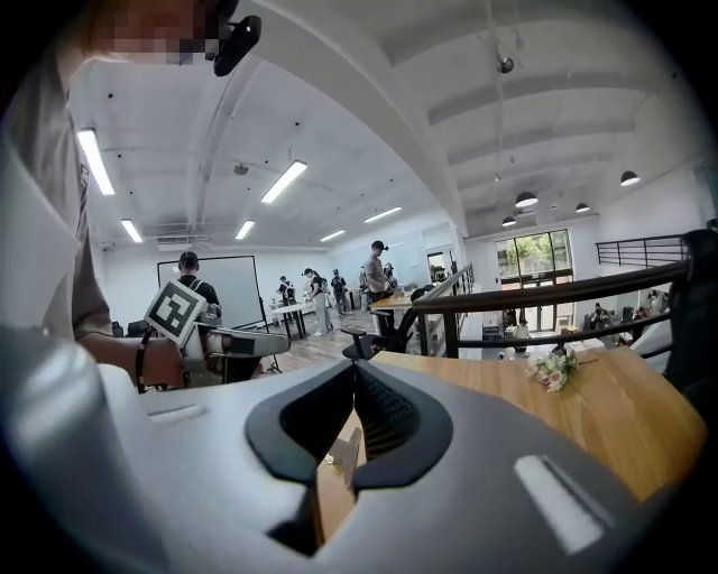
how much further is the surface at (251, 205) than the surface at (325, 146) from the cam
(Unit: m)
about 1.53 meters
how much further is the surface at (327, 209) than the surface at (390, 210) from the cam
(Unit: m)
about 0.91 meters
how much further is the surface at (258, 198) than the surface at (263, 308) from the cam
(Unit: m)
about 1.88 meters
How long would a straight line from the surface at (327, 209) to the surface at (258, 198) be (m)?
about 2.42 meters
